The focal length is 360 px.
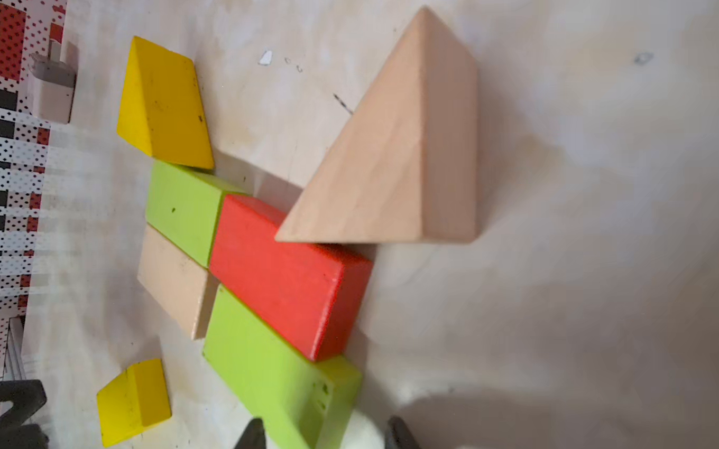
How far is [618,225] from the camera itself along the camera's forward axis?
0.076 m

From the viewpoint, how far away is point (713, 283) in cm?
6.8

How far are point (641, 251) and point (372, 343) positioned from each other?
0.210 ft

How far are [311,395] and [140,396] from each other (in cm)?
12.0

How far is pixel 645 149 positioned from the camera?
0.244 feet

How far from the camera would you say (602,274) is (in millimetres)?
77

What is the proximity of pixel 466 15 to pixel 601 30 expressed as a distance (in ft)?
0.097

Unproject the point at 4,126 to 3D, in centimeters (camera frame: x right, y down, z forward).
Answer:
(-40.4, -10.4, 36.0)

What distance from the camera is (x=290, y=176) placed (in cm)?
12.8

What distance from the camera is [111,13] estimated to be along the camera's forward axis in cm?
24.1

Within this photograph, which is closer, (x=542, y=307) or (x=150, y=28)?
(x=542, y=307)

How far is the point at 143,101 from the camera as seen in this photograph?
13.8cm

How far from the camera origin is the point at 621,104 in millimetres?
77

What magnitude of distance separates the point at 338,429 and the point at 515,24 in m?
0.109

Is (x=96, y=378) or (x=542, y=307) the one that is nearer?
(x=542, y=307)

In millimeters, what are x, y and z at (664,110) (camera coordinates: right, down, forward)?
(55, -19, 73)

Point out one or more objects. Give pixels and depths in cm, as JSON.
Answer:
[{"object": "red block", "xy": [288, 281], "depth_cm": 10.5}, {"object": "lime block", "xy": [284, 381], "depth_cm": 10.4}, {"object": "tan wedge", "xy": [397, 149], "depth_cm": 7.0}]

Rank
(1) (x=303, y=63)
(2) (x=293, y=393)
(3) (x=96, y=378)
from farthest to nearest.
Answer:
(3) (x=96, y=378)
(1) (x=303, y=63)
(2) (x=293, y=393)
